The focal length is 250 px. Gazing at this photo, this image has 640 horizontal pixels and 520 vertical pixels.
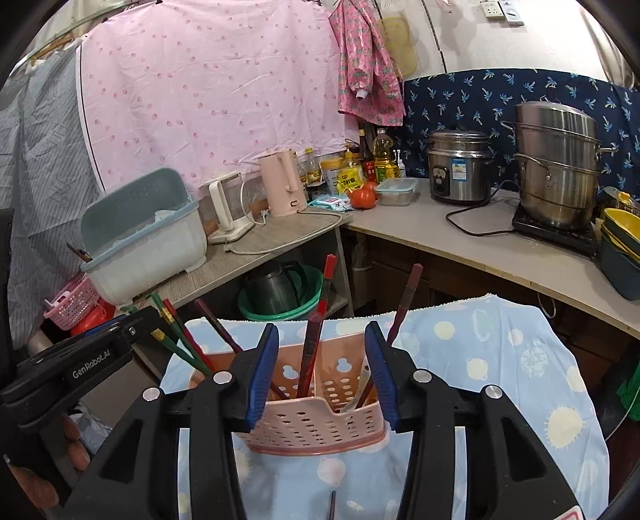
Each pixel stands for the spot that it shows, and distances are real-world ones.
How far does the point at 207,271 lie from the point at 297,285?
366 millimetres

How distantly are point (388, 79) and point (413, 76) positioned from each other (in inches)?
7.12

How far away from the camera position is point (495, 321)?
0.334 meters

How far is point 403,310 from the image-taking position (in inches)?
8.16

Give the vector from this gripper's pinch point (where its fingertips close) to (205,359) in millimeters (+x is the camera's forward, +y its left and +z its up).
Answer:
(110, 130, -63)

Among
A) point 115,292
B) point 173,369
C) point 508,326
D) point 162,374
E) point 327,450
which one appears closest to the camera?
point 327,450

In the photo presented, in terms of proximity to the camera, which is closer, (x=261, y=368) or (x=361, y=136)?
(x=261, y=368)

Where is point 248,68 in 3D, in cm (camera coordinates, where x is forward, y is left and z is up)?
(74.1, 30.5, 82.7)

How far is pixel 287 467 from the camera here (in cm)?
23.8

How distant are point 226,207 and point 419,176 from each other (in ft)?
3.264

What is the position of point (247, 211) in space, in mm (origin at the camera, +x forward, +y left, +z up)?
(861, 271, 212)

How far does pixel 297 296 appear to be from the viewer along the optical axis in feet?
3.054

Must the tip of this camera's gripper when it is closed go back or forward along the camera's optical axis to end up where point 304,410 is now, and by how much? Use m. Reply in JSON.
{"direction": "forward", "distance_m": 0.059}

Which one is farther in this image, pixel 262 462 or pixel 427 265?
pixel 427 265

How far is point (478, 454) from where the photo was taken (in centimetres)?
4.9

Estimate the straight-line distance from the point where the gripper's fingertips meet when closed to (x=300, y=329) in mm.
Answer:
333

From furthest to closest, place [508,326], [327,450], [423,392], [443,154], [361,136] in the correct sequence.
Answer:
[361,136]
[443,154]
[508,326]
[327,450]
[423,392]

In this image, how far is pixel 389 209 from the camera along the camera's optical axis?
0.854 m

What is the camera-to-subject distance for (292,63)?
2.773ft

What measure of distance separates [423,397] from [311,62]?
133.5 cm

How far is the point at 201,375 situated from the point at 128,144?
86.8 cm

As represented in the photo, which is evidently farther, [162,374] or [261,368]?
[162,374]

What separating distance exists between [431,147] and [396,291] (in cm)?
56.9

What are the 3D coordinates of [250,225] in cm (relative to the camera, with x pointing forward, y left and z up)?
(87.0, 26.2, 16.1)

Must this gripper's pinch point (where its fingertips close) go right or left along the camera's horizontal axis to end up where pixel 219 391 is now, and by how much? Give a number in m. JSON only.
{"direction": "left", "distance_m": 0.034}

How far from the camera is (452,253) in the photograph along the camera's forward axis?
0.531 m

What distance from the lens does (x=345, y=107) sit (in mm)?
943
